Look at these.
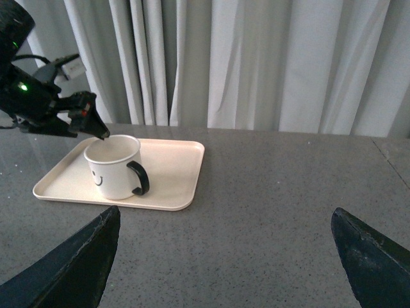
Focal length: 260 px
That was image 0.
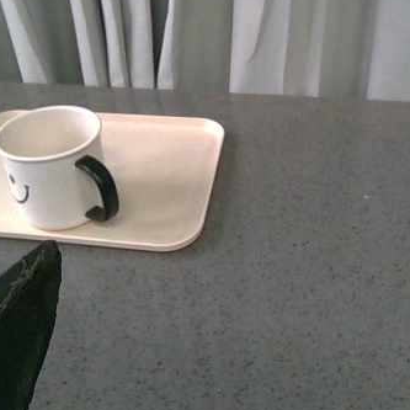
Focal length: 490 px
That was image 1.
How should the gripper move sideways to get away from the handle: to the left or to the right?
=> Right
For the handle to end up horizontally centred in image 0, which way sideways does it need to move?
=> Right
